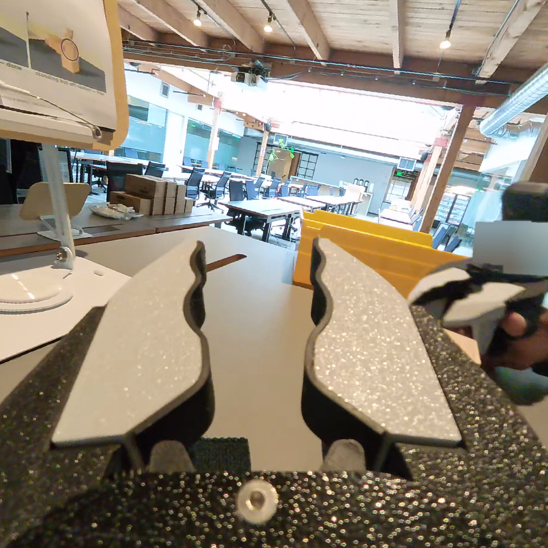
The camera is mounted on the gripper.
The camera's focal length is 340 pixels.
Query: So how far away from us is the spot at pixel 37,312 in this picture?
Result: about 29.1 cm
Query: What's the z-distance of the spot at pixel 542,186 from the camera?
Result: about 32.8 cm
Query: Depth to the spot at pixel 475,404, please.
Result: about 7.1 cm
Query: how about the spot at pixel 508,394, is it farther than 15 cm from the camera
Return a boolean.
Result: true
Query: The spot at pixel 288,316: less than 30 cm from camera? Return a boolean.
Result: false
